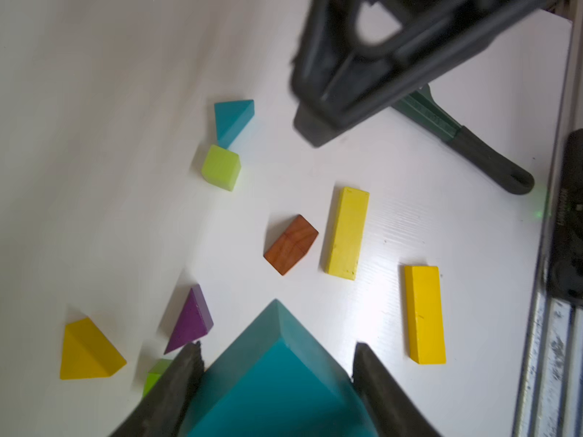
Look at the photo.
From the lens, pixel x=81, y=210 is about 9 in away.
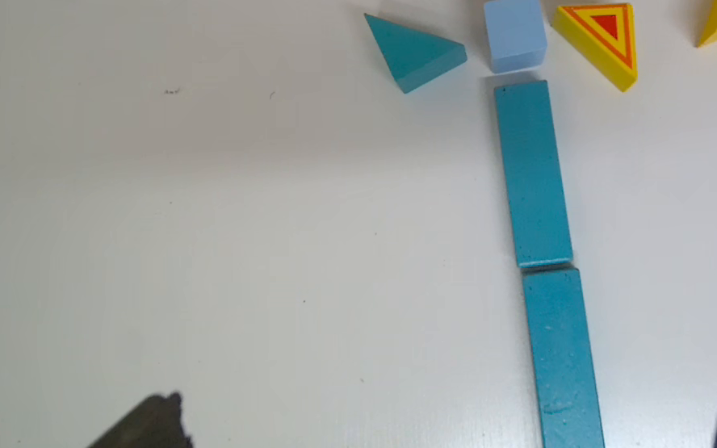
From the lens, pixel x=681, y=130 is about 10 in away.
